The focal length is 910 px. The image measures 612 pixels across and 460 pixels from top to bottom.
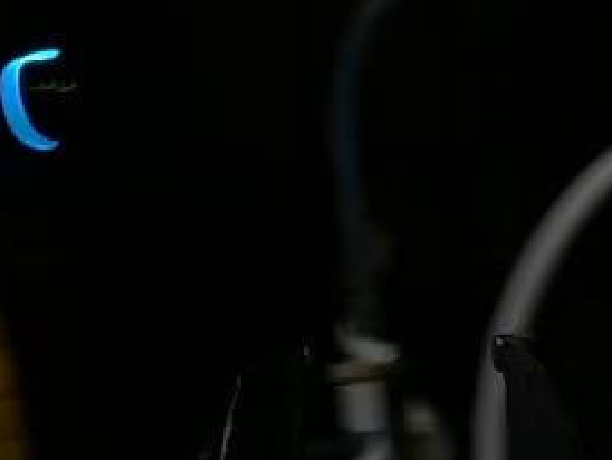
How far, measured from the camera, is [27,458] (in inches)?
16.20

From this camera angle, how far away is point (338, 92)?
1.299 ft

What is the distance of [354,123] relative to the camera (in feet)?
1.312

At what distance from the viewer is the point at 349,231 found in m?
0.408

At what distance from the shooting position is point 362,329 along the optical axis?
41.4cm

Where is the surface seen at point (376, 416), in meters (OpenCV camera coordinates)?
(0.032, 0.082, 0.394)

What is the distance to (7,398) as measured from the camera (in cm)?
40.4

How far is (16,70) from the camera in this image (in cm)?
44.5

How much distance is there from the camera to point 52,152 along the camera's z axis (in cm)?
45.1

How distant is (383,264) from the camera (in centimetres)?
42.2

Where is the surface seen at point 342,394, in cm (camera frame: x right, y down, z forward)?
(1.8, 7.6, 41.8)
